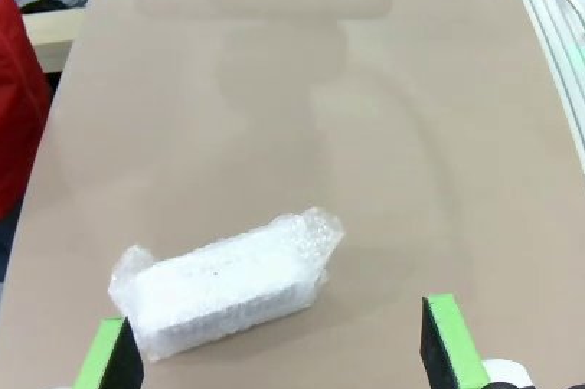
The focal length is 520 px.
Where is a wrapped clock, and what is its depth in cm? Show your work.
Pixel: (226, 283)
Edges: (121, 312), (343, 233)
Apparent size = √((343 - 121)² + (312 - 233)²) = 236 px
Physical size ≈ 17.7 cm
Distance from the camera = focal length · physical size / apparent size = 520 · 17.7 / 236 = 39.0 cm
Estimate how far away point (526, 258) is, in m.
0.459
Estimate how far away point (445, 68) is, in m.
0.579
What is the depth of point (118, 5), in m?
0.655
